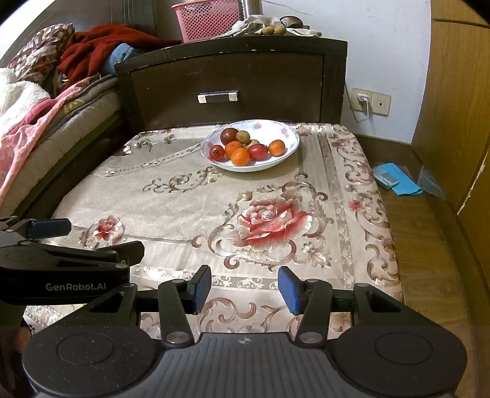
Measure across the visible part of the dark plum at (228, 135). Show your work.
Actual span ≈ 3.5 cm
Endpoints: (220, 139), (237, 131)
Span in the image = √((237 − 220)² + (139 − 131)²) = 19 px
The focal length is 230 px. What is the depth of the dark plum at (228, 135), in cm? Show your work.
Depth = focal length × actual span / span in the image = 230 × 3.5 / 19 = 42.4 cm
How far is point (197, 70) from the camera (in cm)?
41.1
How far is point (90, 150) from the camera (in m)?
0.432
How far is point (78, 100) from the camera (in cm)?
36.7
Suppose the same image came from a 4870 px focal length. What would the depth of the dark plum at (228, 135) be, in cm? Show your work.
Depth = focal length × actual span / span in the image = 4870 × 3.5 / 19 = 897.1 cm
